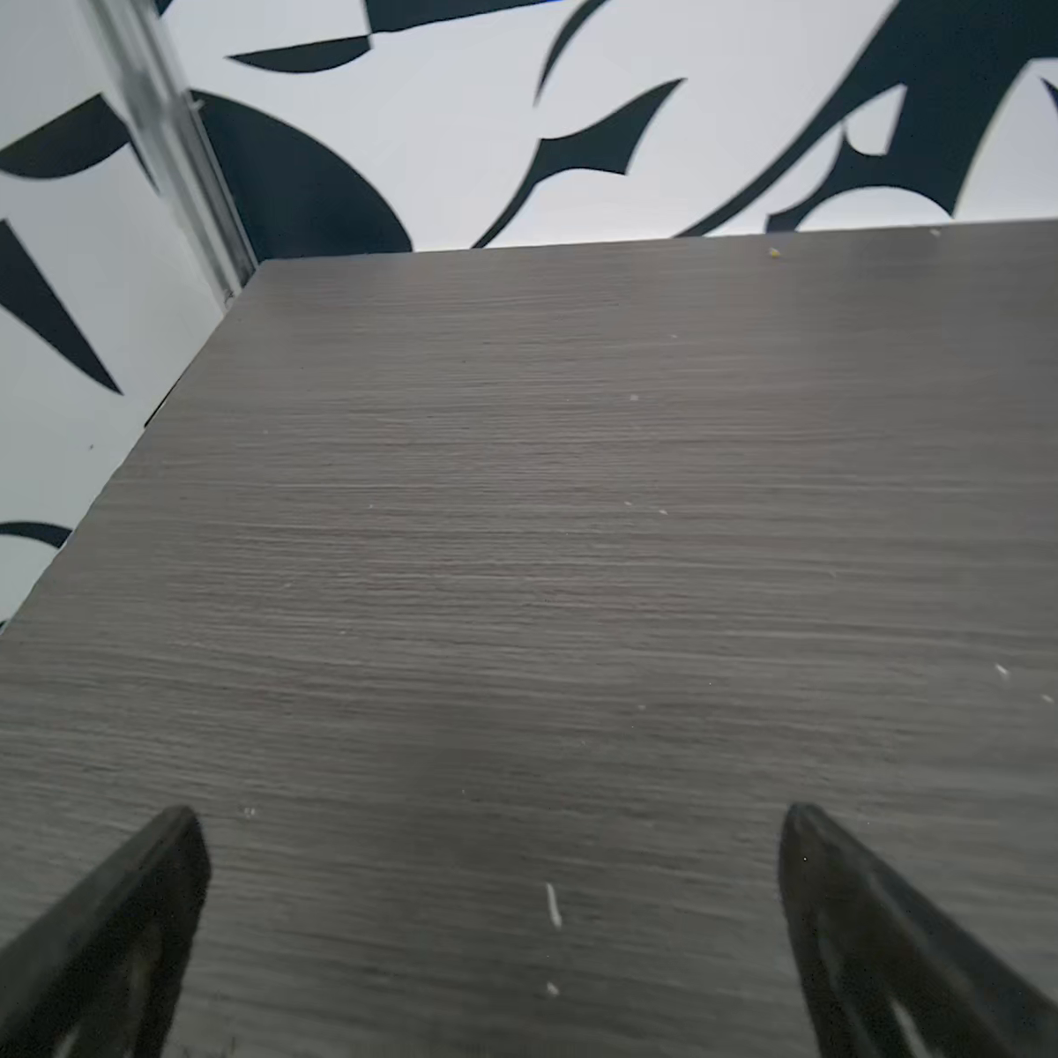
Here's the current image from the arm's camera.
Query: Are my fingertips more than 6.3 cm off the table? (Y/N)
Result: Y.
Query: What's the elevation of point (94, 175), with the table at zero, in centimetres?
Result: 8.9 cm.
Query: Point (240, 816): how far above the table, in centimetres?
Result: 0.0 cm.
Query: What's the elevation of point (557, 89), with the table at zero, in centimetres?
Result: 8.2 cm.
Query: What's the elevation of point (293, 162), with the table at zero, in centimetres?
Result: 5.8 cm.
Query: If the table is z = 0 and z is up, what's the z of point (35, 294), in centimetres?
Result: 6.0 cm.
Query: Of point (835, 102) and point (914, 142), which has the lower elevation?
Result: Point (914, 142).
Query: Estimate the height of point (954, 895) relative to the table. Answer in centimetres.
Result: 0.0 cm.
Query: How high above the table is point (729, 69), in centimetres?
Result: 8.2 cm.
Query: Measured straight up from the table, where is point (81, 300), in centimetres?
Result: 4.1 cm.
